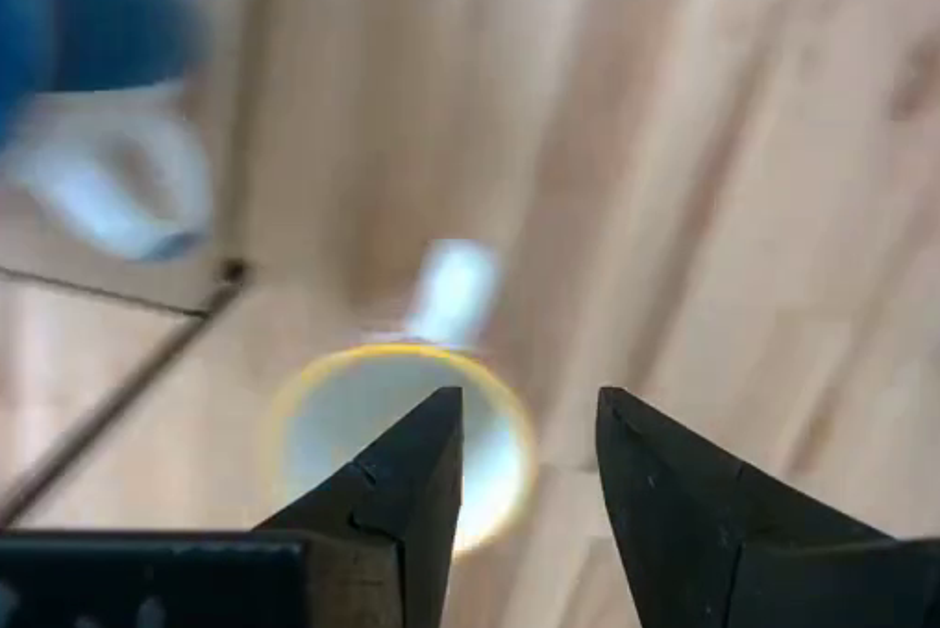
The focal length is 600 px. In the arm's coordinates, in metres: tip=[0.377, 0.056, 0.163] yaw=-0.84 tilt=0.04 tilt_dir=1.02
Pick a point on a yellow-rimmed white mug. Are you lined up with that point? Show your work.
Yellow-rimmed white mug: pixel (361, 386)
Going straight down, the gripper lands at: (512, 237)
Gap right in the image ≈ -0.048 m
Gap up in the image ≈ -0.027 m
Image right, in the arm's axes = (cos(yaw), sin(yaw)) = (cos(-0.84), sin(-0.84)) = (0.667, -0.745)
Image up, in the arm's axes = (-sin(yaw), cos(yaw)) = (0.745, 0.667)
Move = gap right · image right + gap up · image up = -0.048 · (0.667, -0.745) + (-0.027) · (0.745, 0.667) = (-0.052, 0.018) m
New position = tip + move = (0.377, 0.056) + (-0.052, 0.018) = (0.325, 0.074) m
Distance to move = √((-0.052)² + 0.018²) = 0.055 m
Lined up (within 0.02 m)? 0.055 ≥ 0.02, so no
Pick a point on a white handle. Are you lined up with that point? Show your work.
White handle: pixel (132, 128)
Going straight down, the gripper lands at: (512, 237)
Gap right in the image ≈ -0.139 m
Gap up in the image ≈ 0.049 m
Image right, in the arm's axes = (cos(yaw), sin(yaw)) = (cos(-0.84), sin(-0.84)) = (0.667, -0.745)
Image up, in the arm's axes = (-sin(yaw), cos(yaw)) = (0.745, 0.667)
Move = gap right · image right + gap up · image up = -0.139 · (0.667, -0.745) + 0.049 · (0.745, 0.667) = (-0.056, 0.136) m
New position = tip + move = (0.377, 0.056) + (-0.056, 0.136) = (0.321, 0.192) m
Distance to move = √((-0.056)² + 0.136²) = 0.147 m
Lined up (within 0.02 m)? 0.147 ≥ 0.02, so no
